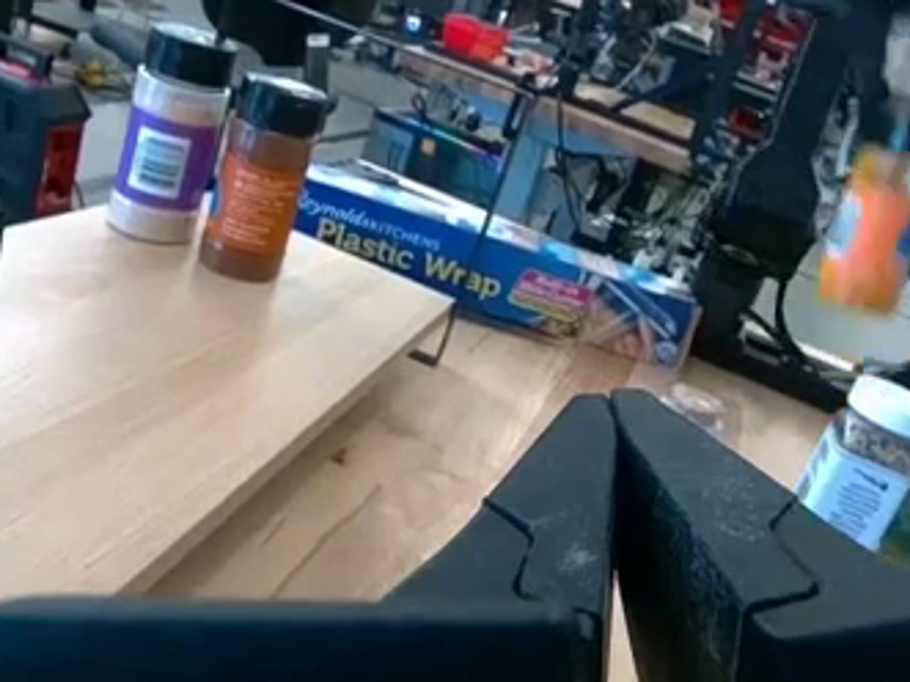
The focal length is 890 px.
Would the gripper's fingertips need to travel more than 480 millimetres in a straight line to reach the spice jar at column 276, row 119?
no

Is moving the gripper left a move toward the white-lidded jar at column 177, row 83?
yes

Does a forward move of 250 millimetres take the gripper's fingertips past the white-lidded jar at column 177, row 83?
no

